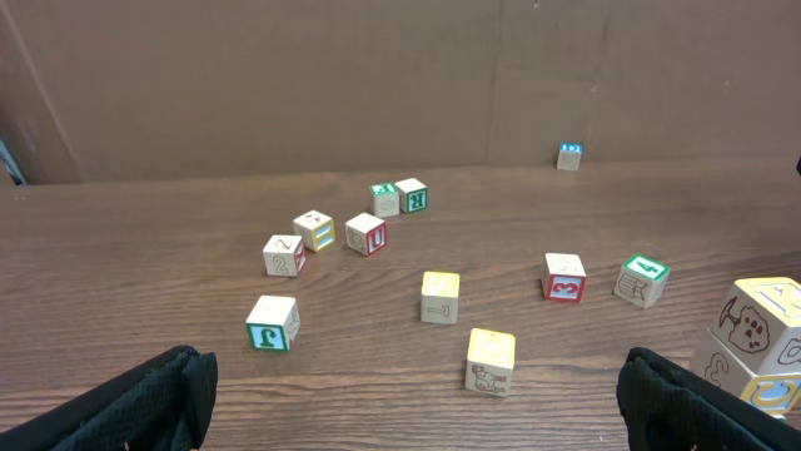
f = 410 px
the yellow-faced cube located at (441, 282) long side: 0.041 m.
width of the yellow-faced cube located at (441, 282) in scene: 0.028 m.
the white turtle-pictured cube located at (366, 227) grip opening: 0.041 m.
